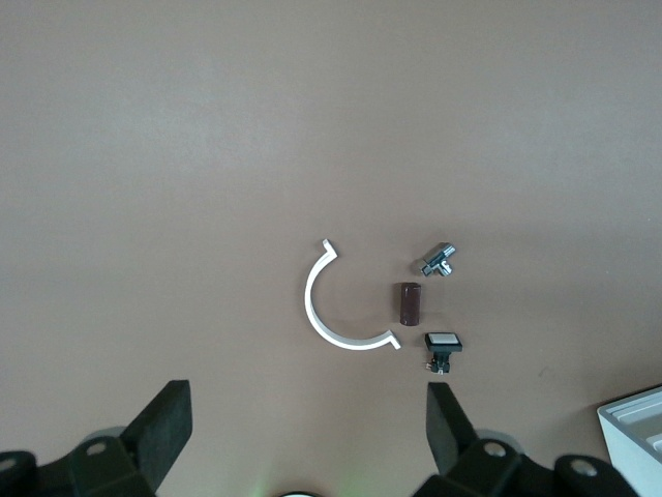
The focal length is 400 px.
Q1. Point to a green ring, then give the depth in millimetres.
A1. no green ring in view

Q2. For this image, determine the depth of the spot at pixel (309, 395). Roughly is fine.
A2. 651 mm

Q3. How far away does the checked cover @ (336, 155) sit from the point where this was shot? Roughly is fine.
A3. checked cover not found

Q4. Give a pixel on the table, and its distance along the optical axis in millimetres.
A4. (307, 430), 663 mm

